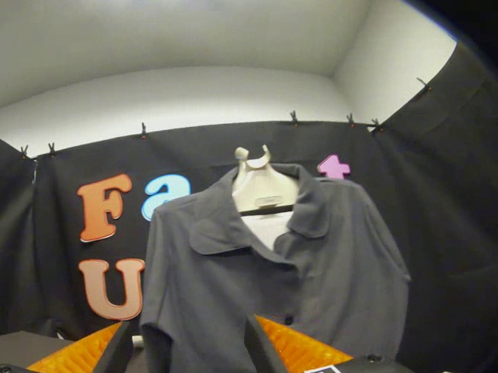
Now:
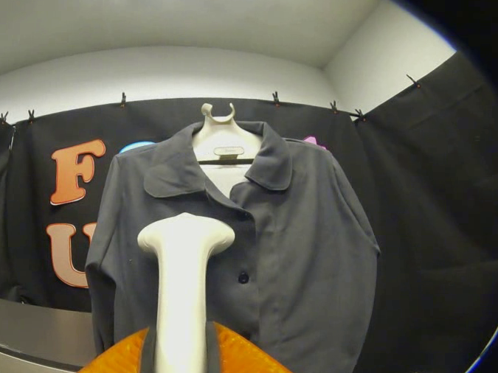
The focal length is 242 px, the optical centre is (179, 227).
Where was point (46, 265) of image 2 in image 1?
[80, 298]
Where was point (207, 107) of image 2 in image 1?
[242, 152]
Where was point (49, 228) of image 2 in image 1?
[81, 264]
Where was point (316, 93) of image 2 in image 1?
[330, 105]
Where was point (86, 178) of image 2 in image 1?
[115, 214]
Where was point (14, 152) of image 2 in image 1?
[38, 188]
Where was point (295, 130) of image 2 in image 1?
[317, 149]
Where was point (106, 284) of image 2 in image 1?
[162, 338]
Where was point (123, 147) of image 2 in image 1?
[149, 182]
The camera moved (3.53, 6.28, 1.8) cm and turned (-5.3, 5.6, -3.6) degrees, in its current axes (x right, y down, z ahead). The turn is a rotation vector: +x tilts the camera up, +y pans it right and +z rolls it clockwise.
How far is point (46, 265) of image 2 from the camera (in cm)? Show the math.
Match in image 1: (80, 298)
Lens distortion: too large to triangulate
Depth ≈ 101.1 cm
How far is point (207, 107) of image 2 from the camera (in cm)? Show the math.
Match in image 1: (242, 152)
Lens distortion: too large to triangulate
Depth ≈ 42.6 cm
